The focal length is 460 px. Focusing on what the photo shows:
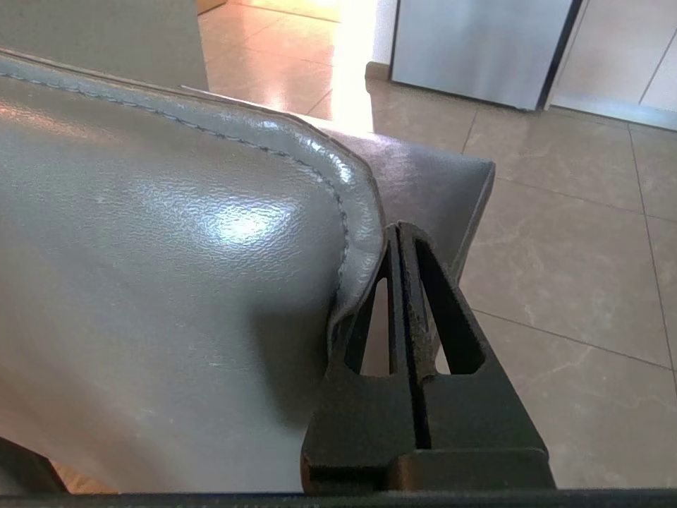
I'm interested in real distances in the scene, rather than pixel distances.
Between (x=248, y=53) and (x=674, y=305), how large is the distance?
6.305 feet

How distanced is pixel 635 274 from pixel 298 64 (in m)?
1.597

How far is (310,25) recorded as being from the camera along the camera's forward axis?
7.903 ft

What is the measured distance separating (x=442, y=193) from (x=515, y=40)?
5.219 feet

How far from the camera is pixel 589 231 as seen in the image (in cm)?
130.6

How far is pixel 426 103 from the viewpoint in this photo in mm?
1859

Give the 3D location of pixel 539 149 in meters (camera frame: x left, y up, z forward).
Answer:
(-0.750, 0.389, 1.637)

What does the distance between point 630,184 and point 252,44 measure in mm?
1758

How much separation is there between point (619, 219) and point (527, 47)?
77.2cm

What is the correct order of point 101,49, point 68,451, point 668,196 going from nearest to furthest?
1. point 68,451
2. point 101,49
3. point 668,196

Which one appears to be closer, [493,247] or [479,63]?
[493,247]

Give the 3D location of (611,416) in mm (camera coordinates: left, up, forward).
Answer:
(-554, -329, 879)

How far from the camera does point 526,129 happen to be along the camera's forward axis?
1751 mm

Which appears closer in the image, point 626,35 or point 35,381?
point 35,381

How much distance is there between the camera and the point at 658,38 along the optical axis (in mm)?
1583

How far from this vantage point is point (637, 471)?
2.633 ft

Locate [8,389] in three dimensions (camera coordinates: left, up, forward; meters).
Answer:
(0.115, -0.047, 0.161)

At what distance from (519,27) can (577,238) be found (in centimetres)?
88.5

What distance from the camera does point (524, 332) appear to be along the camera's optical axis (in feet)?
3.363

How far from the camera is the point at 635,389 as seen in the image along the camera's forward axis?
0.927 meters

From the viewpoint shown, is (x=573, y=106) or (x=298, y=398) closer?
(x=298, y=398)

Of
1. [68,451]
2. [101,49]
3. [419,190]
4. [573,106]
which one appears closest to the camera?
[68,451]

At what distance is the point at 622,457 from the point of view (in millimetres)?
819
